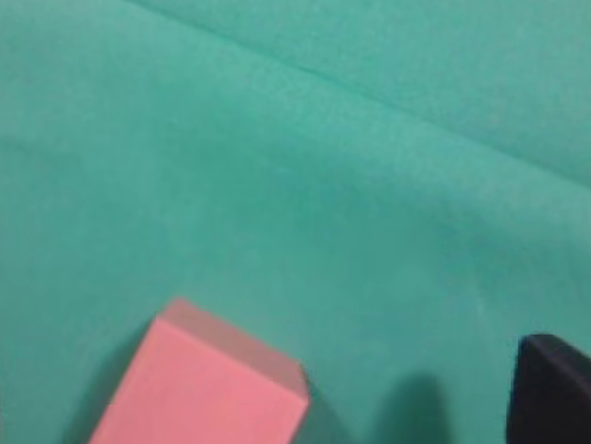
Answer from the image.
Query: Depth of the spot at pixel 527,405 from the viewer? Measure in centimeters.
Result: 11.6 centimeters
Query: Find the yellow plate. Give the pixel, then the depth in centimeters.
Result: I can't spot any yellow plate.
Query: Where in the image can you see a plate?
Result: I don't see a plate.
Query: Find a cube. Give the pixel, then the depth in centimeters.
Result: 190,424, 13.2 centimeters
